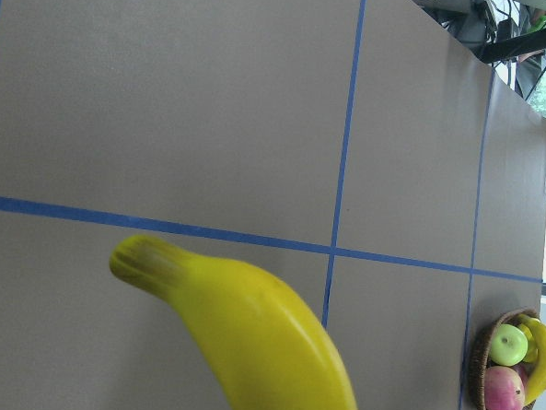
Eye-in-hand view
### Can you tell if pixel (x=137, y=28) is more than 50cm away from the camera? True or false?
False.

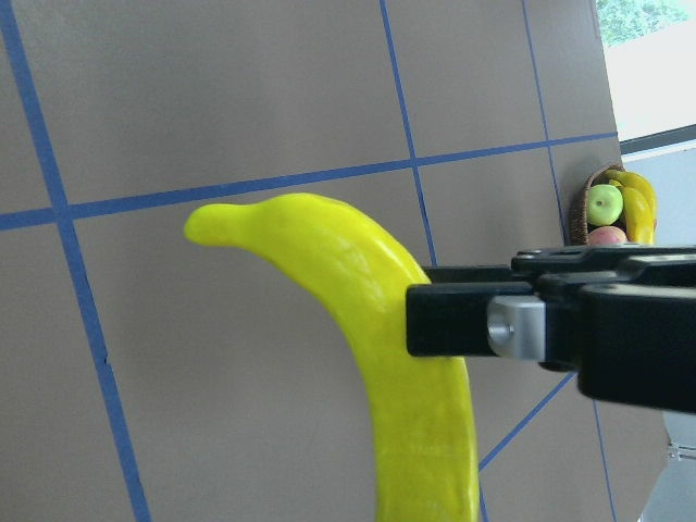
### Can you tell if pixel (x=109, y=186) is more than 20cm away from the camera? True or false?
True.

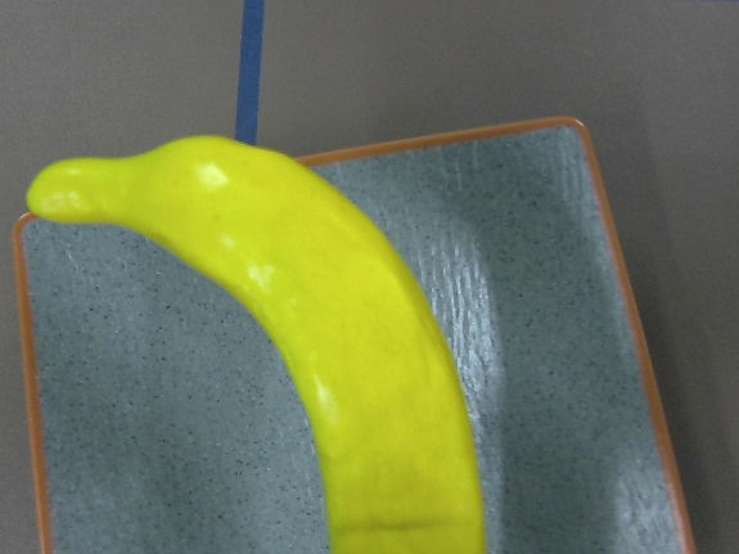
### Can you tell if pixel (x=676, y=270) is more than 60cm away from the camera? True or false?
False.

